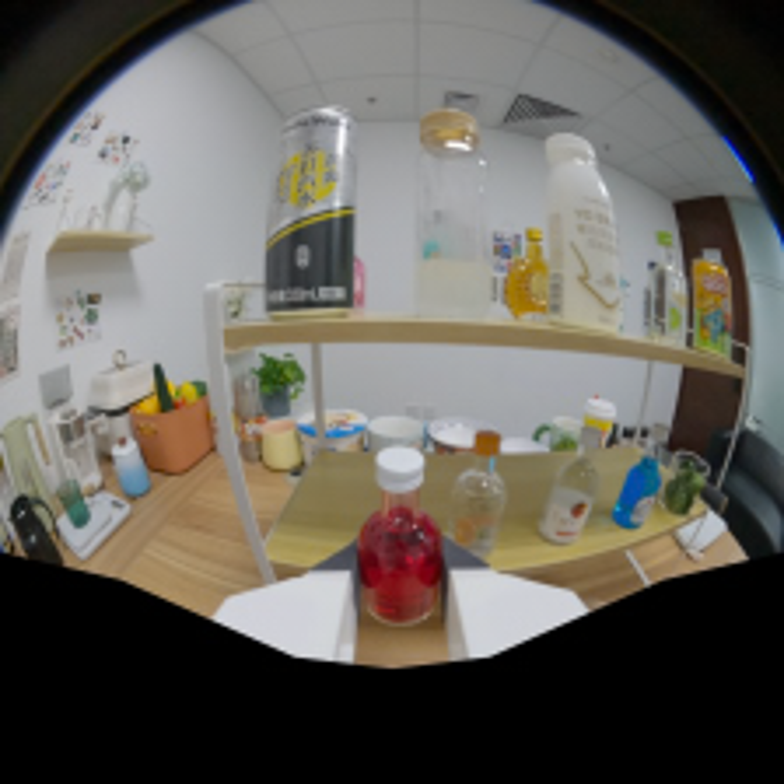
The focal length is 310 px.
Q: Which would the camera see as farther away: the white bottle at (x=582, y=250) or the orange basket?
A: The orange basket.
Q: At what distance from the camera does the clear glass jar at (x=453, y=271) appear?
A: 0.152m.
